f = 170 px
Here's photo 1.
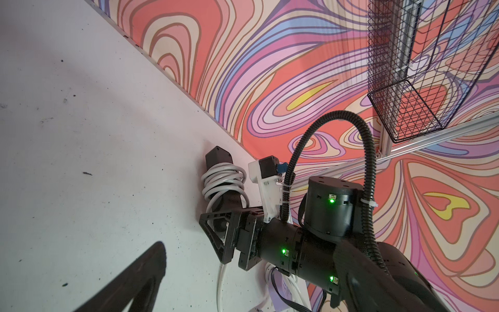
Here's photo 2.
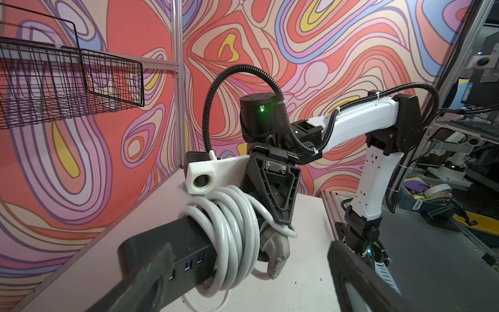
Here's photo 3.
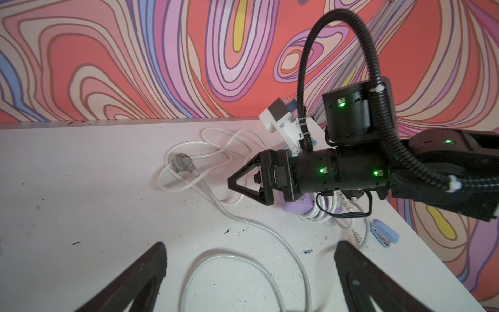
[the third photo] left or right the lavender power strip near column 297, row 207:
right
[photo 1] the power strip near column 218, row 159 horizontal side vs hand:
left
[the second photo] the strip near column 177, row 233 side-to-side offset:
2 inches to the left
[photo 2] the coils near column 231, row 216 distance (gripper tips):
2 inches
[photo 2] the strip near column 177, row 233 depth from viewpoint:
5 inches
